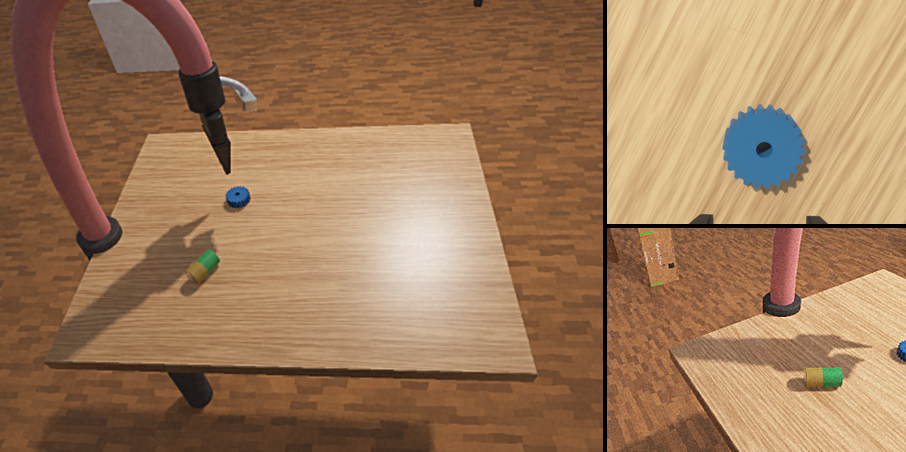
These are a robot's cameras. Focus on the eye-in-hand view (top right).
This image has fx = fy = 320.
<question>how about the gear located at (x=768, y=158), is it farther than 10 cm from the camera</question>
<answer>yes</answer>
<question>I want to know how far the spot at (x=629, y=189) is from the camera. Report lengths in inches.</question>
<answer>8.6 in</answer>
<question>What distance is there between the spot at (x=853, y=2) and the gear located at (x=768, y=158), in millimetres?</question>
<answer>112 mm</answer>
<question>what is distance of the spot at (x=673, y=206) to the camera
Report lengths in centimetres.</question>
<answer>22.3 cm</answer>
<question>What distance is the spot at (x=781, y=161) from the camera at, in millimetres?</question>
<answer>200 mm</answer>
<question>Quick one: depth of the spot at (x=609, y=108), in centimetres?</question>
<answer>20.8 cm</answer>
